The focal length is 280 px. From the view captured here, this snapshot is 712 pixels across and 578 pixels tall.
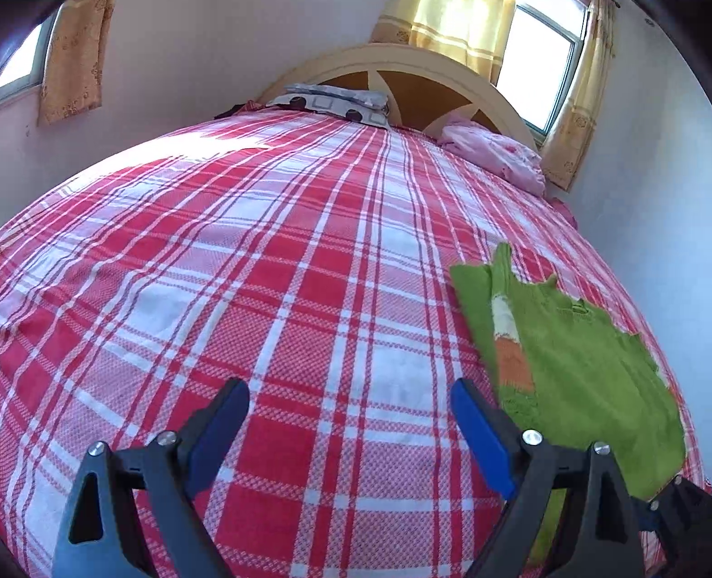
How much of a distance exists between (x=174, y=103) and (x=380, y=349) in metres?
1.828

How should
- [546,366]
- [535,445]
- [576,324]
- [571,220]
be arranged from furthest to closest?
[571,220], [576,324], [546,366], [535,445]

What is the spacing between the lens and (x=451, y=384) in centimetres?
16.9

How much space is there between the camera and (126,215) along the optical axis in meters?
0.217

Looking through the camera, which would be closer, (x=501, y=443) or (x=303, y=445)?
(x=501, y=443)

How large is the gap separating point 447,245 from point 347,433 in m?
0.256

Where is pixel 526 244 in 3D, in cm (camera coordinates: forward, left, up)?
(43.6, -31.2, 8.5)

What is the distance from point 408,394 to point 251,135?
0.640 metres

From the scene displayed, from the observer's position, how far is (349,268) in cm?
23.5

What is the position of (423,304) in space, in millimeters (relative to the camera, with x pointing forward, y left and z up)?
(225, -56, -12)

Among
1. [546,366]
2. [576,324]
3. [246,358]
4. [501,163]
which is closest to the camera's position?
[246,358]

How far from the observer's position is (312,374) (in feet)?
0.486

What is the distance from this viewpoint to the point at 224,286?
0.598 feet

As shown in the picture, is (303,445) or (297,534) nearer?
(297,534)

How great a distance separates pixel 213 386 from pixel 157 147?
548 millimetres

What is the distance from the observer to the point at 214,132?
1.757 feet

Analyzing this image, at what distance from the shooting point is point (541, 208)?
0.883 meters

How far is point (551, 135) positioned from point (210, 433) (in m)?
1.982

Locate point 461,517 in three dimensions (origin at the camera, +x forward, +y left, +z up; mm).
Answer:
(100, -57, -118)

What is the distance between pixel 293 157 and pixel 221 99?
154.8cm

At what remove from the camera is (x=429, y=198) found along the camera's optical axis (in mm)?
440

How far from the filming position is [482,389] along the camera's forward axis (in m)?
0.171

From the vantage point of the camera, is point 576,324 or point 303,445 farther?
point 576,324
